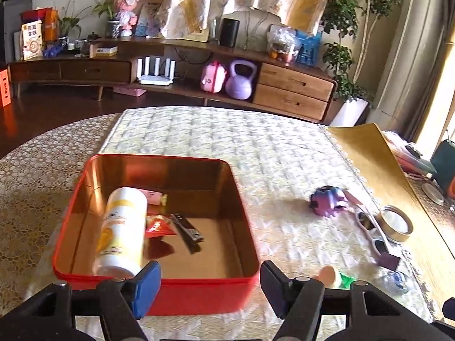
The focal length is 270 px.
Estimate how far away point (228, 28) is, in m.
1.557
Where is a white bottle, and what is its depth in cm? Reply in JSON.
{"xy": [122, 237], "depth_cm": 23.8}
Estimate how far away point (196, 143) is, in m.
0.494
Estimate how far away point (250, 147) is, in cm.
51.8
